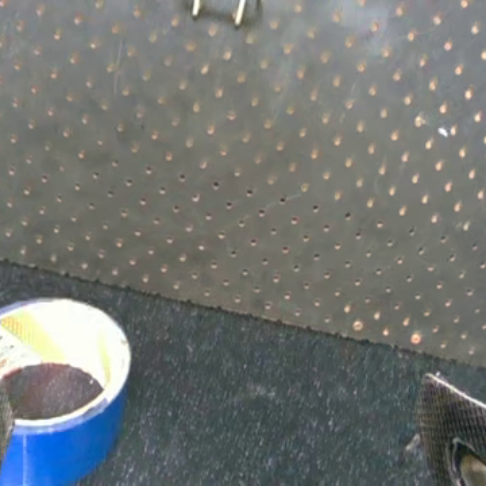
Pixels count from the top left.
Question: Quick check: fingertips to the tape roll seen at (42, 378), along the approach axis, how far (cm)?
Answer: 11.5cm ahead.

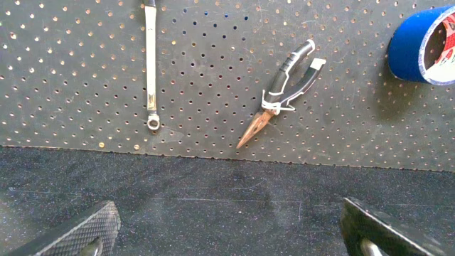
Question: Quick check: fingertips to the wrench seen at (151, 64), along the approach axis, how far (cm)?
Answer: 24.1cm ahead.

